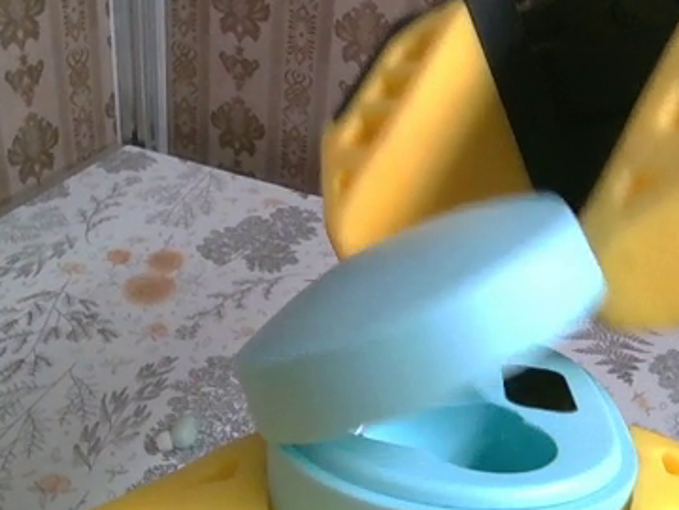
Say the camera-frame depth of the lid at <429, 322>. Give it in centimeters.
7 centimeters
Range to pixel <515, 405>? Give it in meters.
0.09 meters
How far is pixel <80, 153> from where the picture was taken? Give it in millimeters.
829 millimeters
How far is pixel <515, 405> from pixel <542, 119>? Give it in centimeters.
10 centimeters
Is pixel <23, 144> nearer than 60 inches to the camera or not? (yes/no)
yes
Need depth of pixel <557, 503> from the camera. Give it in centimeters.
7 centimeters
